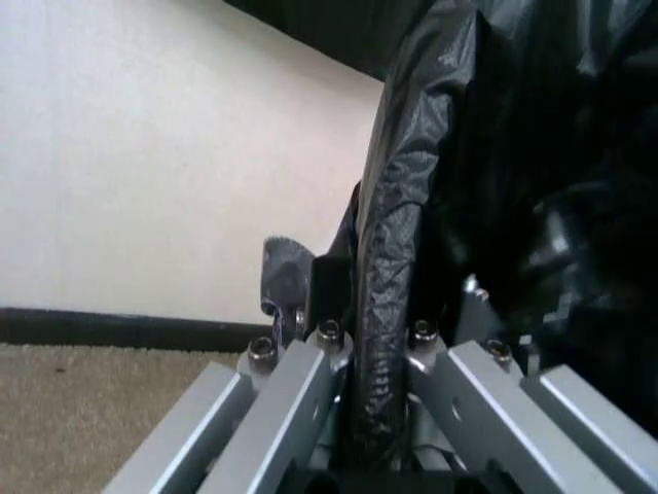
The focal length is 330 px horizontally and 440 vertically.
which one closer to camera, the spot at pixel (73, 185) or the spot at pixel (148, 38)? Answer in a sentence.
Looking at the spot at pixel (73, 185) and the spot at pixel (148, 38), the camera sits closer to the spot at pixel (148, 38).

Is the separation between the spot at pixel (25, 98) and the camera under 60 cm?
yep

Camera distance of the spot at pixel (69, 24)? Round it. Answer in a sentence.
Measured from the camera, the spot at pixel (69, 24) is 28 cm away.

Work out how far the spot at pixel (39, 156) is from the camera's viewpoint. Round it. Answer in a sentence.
The distance from the camera to the spot at pixel (39, 156) is 33 cm.

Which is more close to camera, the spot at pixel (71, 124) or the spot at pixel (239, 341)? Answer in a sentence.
Comparing the spot at pixel (71, 124) with the spot at pixel (239, 341), the nearer to the camera is the spot at pixel (71, 124).

